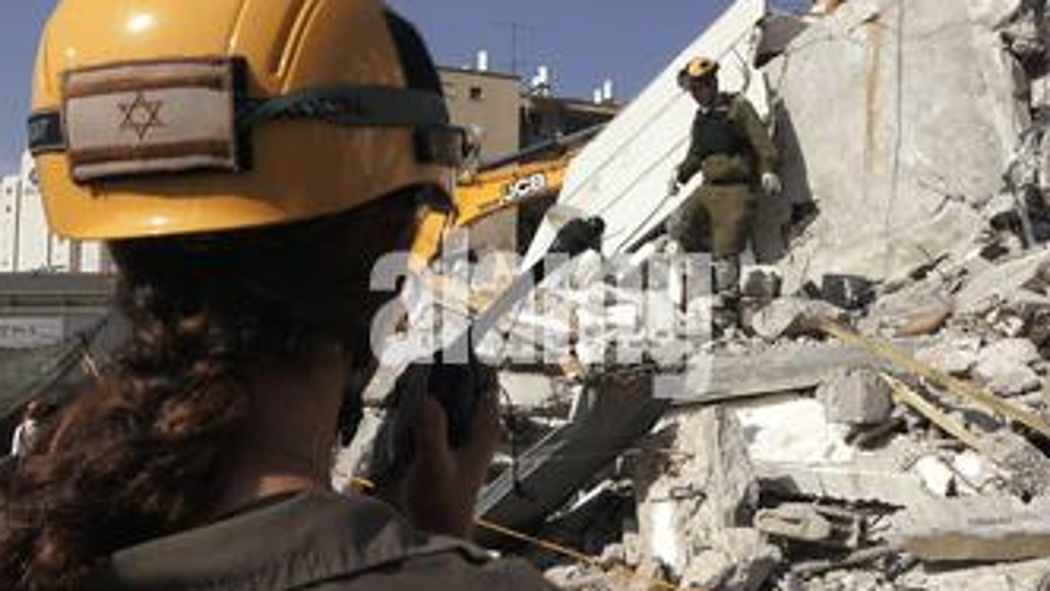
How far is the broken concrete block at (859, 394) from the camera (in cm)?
569.9
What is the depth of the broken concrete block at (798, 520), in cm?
505.9
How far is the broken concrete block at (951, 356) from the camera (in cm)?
610.5
